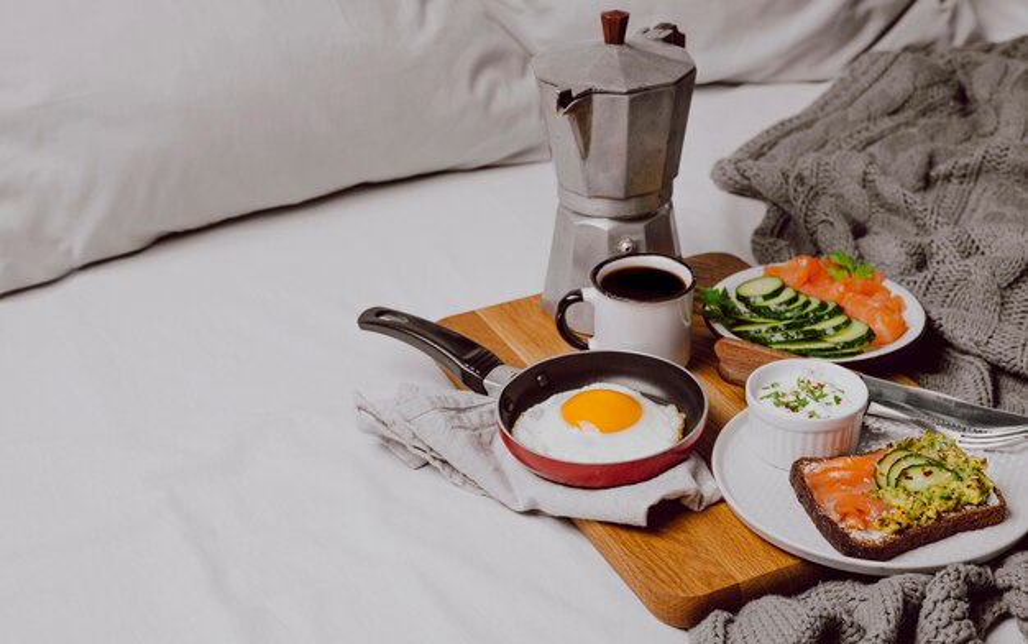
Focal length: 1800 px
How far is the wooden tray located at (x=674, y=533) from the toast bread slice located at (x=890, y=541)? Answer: around 0.15 meters
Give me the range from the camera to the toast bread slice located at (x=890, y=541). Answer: around 1.18 meters
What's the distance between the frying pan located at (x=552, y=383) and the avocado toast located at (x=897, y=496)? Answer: around 0.29 meters
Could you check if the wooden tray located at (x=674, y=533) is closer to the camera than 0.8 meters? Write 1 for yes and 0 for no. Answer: 0
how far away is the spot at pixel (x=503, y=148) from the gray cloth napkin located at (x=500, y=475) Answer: around 0.60 meters
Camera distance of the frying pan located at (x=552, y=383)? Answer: around 1.36 meters
